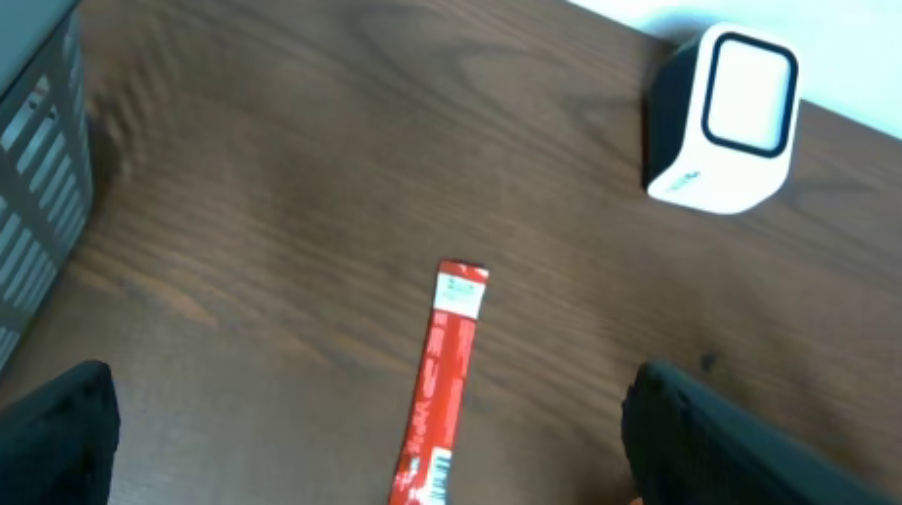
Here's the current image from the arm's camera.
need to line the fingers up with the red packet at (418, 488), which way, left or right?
Right.
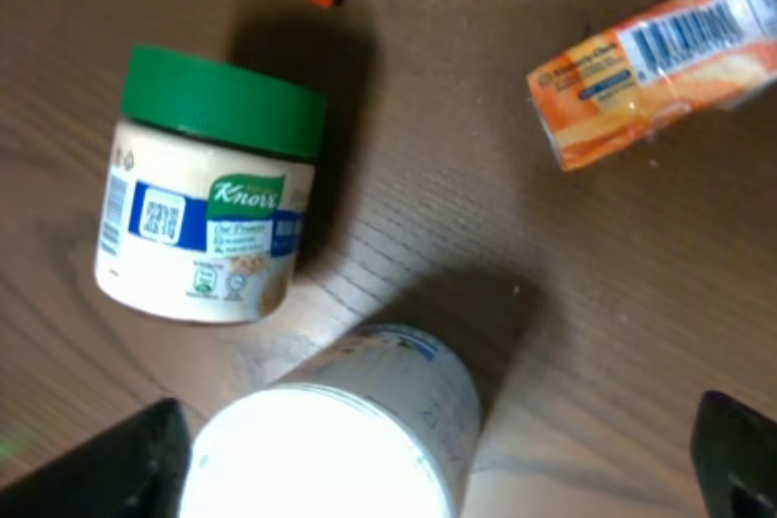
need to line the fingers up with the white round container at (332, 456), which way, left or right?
Left.
